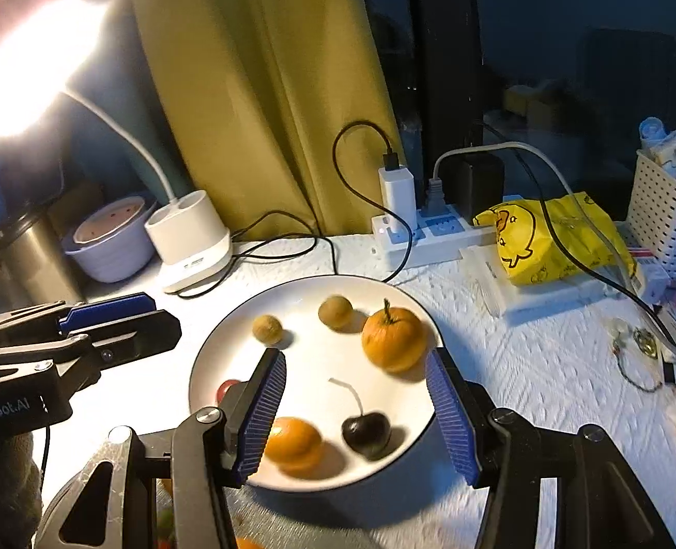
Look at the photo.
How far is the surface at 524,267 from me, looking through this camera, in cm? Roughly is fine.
About 22 centimetres.

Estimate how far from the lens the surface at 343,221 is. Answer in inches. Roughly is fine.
About 15 inches.

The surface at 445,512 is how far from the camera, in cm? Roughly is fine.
About 13 centimetres.

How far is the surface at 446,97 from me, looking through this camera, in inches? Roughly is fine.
About 12 inches.

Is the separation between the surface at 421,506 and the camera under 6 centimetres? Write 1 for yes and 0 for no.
0

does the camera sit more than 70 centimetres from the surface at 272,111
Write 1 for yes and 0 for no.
0

